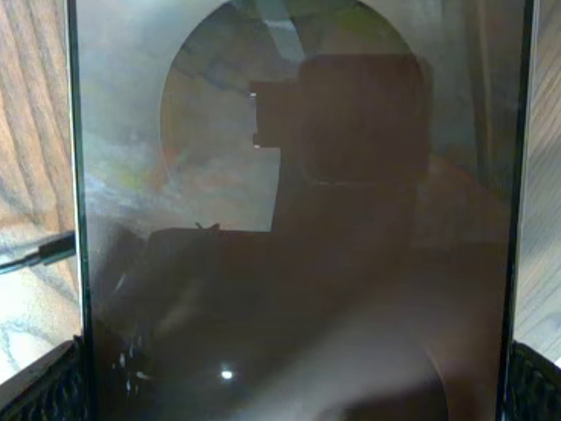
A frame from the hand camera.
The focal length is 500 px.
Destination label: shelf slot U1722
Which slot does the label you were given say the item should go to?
Slot U1722

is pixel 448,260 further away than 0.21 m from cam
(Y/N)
N

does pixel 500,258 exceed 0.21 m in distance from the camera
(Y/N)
N

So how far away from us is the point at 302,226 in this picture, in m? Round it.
0.09 m.

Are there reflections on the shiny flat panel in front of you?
Yes, there are.

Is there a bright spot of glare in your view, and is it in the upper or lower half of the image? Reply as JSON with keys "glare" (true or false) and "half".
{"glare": true, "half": "lower"}

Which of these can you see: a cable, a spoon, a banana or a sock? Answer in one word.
Cable

